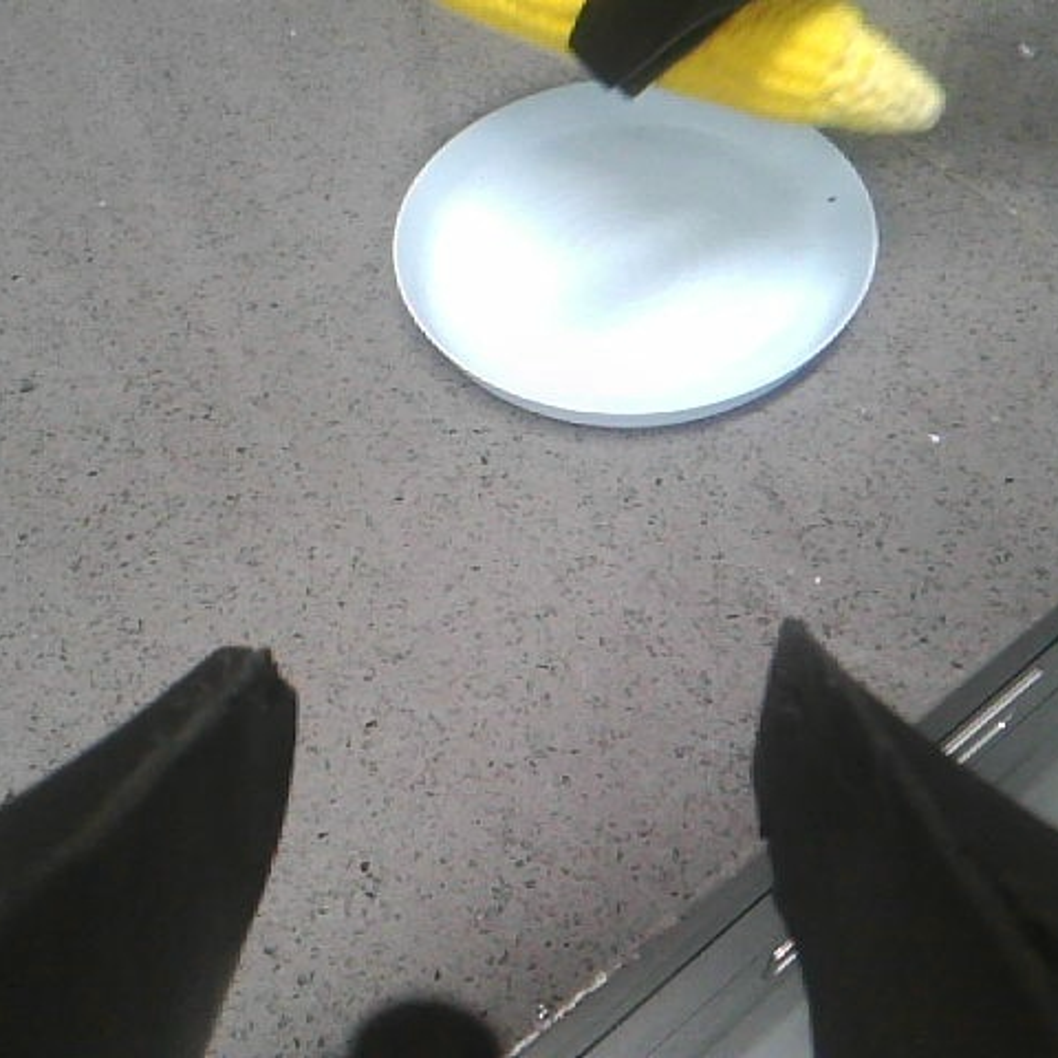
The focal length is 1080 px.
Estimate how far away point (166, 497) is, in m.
0.385
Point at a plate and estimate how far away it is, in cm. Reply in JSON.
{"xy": [622, 263], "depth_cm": 42.7}
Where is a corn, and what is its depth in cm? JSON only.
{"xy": [790, 60], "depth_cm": 34.0}
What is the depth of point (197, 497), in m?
0.384
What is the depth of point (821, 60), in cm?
33.7
